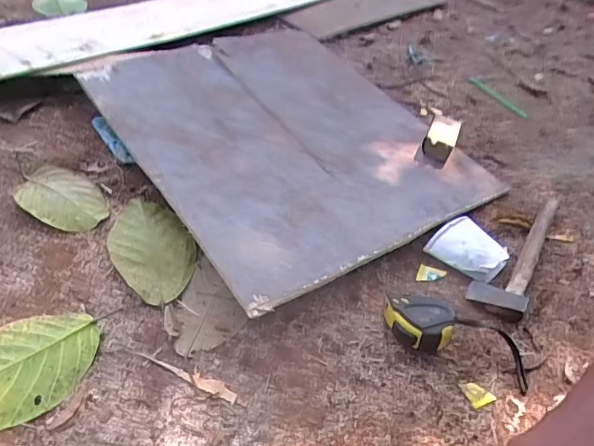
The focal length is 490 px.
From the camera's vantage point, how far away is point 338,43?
113.5cm

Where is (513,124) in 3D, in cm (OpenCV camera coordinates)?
(43.5, -19.7, 97.2)

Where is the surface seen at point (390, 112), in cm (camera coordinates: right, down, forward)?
(18.1, -21.4, 94.4)

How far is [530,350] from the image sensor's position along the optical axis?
0.596 metres

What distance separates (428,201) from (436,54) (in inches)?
23.00

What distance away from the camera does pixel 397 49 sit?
1.165 meters

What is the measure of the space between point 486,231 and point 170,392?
0.504 meters

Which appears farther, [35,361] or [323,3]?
[323,3]

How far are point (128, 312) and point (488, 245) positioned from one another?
1.650 feet

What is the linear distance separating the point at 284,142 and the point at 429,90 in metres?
0.405

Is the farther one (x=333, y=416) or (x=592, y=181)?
(x=592, y=181)

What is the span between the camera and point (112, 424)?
500mm

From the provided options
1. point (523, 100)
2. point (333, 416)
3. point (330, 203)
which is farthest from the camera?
point (523, 100)

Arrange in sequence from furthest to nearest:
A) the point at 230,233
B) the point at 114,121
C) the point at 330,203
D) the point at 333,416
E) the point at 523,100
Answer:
the point at 523,100, the point at 114,121, the point at 330,203, the point at 230,233, the point at 333,416

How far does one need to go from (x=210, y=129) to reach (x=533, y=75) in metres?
0.787

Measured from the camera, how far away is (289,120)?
850 mm

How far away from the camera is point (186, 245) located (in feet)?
2.178

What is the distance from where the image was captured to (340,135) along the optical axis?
0.845 metres

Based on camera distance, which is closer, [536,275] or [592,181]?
[536,275]

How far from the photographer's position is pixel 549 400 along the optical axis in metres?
0.548

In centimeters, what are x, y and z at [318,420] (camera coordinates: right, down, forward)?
(2.3, 21.1, 51.8)

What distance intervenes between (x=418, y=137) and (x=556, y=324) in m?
0.393

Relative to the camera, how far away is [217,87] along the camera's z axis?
2.952 feet
